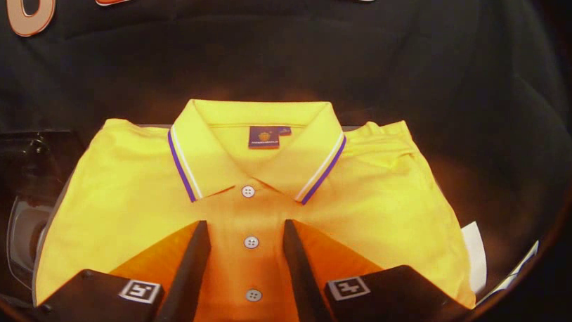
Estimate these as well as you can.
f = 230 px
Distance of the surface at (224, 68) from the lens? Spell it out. five hundred twenty millimetres
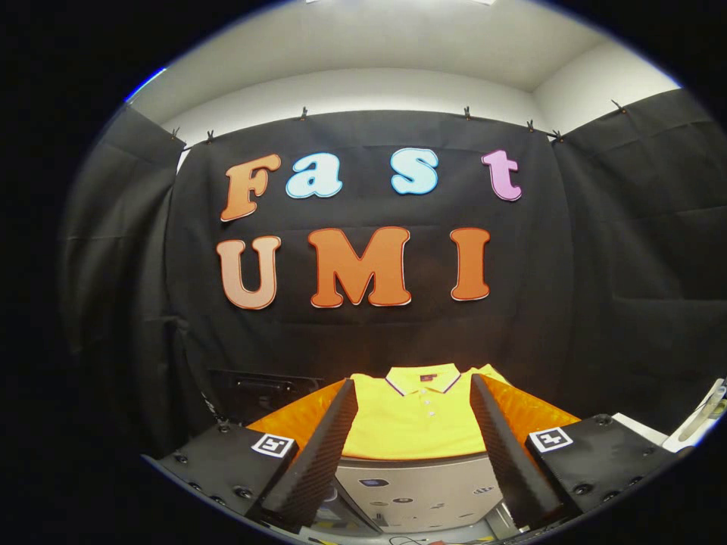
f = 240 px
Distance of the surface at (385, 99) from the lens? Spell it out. nine hundred forty-five millimetres
